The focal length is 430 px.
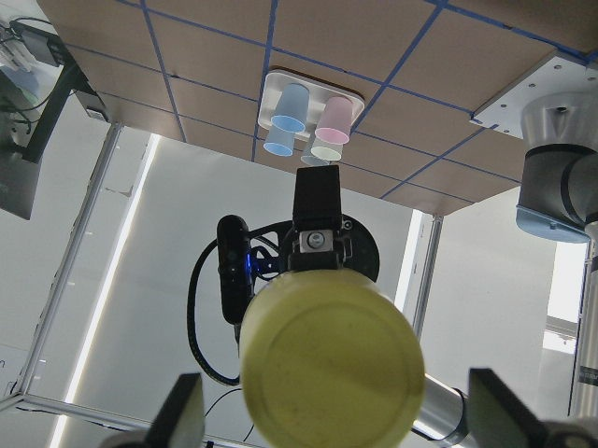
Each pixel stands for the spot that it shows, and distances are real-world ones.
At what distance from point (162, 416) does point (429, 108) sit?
89.0 cm

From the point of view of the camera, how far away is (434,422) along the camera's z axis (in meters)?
0.586

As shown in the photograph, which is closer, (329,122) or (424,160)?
(329,122)

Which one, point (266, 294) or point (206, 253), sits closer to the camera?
point (266, 294)

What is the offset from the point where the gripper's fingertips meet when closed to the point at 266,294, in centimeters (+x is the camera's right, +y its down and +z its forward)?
(-2.6, -2.9, 1.7)

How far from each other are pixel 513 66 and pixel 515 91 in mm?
57

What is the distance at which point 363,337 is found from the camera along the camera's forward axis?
14.8 centimetres

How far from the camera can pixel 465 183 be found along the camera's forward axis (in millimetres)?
1239

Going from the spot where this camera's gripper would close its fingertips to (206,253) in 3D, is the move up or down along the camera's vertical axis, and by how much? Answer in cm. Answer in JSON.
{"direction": "up", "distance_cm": 3.2}

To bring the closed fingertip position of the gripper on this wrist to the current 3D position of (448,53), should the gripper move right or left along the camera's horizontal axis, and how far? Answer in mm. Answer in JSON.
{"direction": "right", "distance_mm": 233}

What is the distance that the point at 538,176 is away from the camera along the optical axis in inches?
28.59

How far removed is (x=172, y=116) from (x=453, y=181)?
84.4 centimetres

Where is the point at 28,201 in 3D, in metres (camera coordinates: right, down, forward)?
(-0.819, -0.069, 1.302)

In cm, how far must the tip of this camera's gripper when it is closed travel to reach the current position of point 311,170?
13.9

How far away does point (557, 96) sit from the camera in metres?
0.734

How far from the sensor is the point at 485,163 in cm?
108.3

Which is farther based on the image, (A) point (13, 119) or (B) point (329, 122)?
(A) point (13, 119)

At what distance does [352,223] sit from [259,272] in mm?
89

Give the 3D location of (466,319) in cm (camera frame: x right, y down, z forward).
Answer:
(97.5, 56.3, 255.8)

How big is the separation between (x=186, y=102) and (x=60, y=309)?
757 millimetres

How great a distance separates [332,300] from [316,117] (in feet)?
3.083

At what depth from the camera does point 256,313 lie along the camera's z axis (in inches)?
6.62

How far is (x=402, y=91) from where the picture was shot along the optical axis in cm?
86.8

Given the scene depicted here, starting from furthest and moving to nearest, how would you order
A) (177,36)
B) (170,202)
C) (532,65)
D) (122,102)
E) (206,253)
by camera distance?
1. (170,202)
2. (122,102)
3. (177,36)
4. (532,65)
5. (206,253)

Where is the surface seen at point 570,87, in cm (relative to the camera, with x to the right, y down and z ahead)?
(44.2, -22.5, 71.0)

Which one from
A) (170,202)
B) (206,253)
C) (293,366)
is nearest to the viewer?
(293,366)

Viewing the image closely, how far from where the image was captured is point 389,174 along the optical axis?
131.2cm
